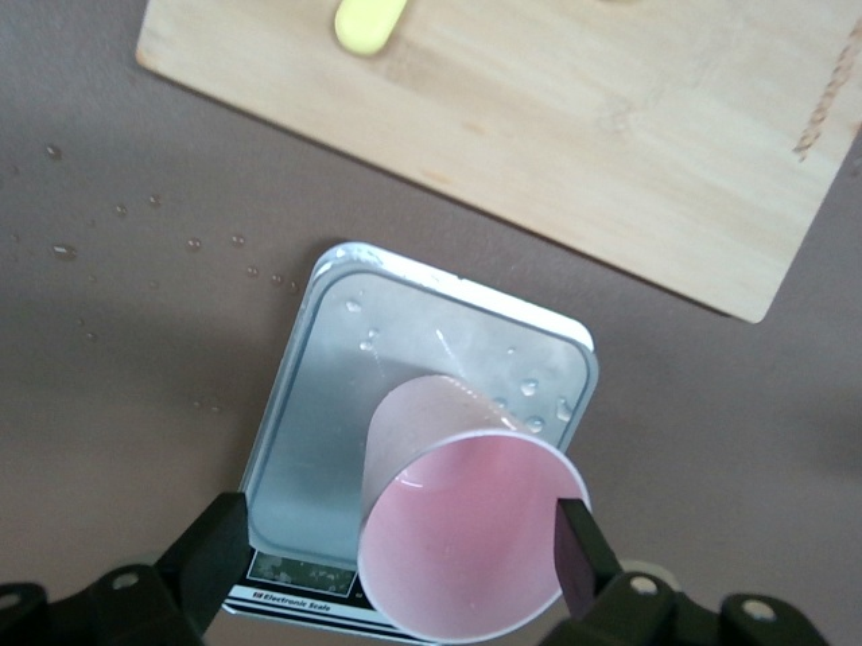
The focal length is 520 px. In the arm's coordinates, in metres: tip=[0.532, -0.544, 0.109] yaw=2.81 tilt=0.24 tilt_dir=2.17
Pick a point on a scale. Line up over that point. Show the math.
Scale: at (323, 404)
Where the gripper would land: (373, 398)
Offset right in the image ~ -0.025 m
Offset up in the image ~ 0.014 m
Image right, in the arm's axes = (cos(yaw), sin(yaw)) = (cos(2.81), sin(2.81)) = (-0.946, 0.326)
Image up, in the arm's axes = (-sin(yaw), cos(yaw)) = (-0.326, -0.946)
Move = offset right * image right + offset up * image up = -0.025 * (-0.946, 0.326) + 0.014 * (-0.326, -0.946) = (0.019, -0.021) m
Target = tip + move = (0.532, -0.544) + (0.019, -0.021) = (0.551, -0.565) m
Length of the move = sqrt(0.019**2 + (-0.021)**2) = 0.028 m
Lined up already (within 0.02 m)? 0.028 >= 0.02, so no
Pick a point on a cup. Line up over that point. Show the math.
Cup: at (465, 539)
Where the gripper would land: (373, 398)
Offset right in the image ~ 0.028 m
Offset up in the image ~ -0.029 m
Image right, in the arm's axes = (cos(yaw), sin(yaw)) = (cos(2.81), sin(2.81)) = (-0.946, 0.326)
Image up, in the arm's axes = (-sin(yaw), cos(yaw)) = (-0.326, -0.946)
Move = offset right * image right + offset up * image up = 0.028 * (-0.946, 0.326) + (-0.029) * (-0.326, -0.946) = (-0.017, 0.037) m
Target = tip + move = (0.532, -0.544) + (-0.017, 0.037) = (0.515, -0.507) m
Length of the move = sqrt((-0.017)**2 + 0.037**2) = 0.041 m
Lined up already (within 0.02 m)? 0.041 >= 0.02, so no
